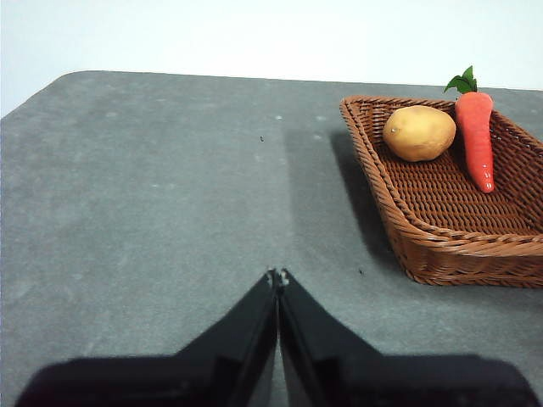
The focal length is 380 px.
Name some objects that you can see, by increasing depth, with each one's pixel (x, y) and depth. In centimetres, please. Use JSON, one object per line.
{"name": "yellow potato", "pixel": [414, 133], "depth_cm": 40.8}
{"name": "brown wicker basket", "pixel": [508, 142], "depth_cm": 41.6}
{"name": "red carrot", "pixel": [473, 108], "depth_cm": 44.0}

